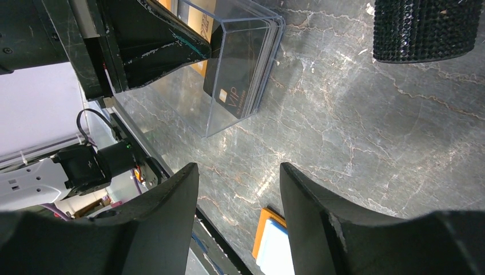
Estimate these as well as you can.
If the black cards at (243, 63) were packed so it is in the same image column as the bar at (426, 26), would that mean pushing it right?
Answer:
yes
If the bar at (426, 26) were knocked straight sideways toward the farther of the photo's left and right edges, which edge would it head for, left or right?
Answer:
left
